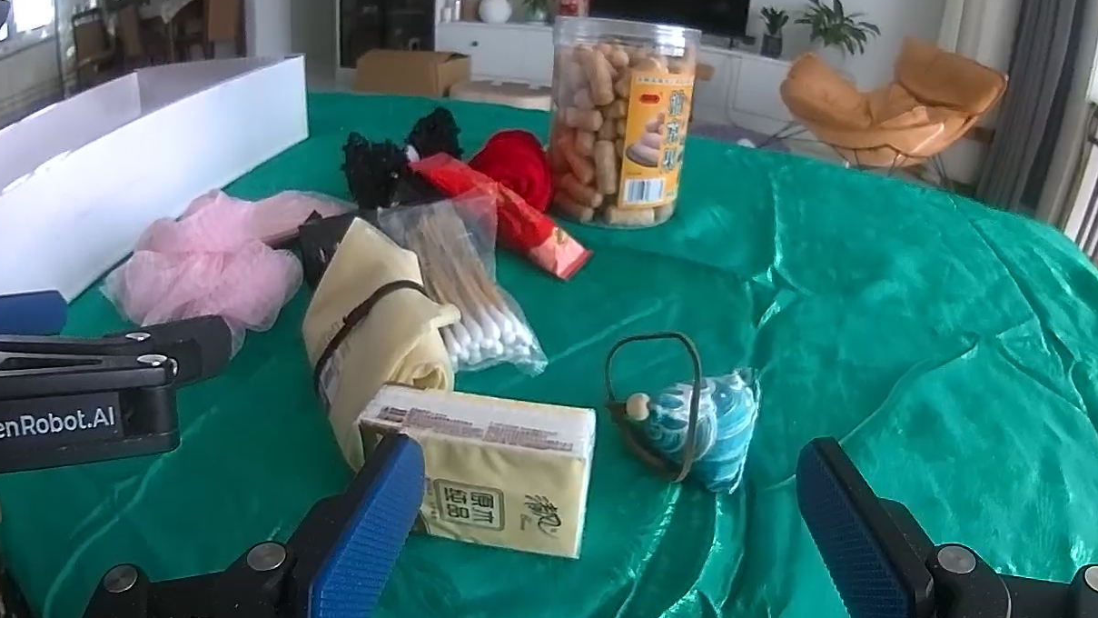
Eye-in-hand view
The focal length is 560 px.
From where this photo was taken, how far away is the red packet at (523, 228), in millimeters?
Approximately 347 mm.
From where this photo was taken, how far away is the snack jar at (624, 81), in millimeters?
Approximately 357 mm.
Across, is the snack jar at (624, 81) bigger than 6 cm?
Yes.
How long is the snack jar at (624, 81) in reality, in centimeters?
Approximately 14.7 cm.
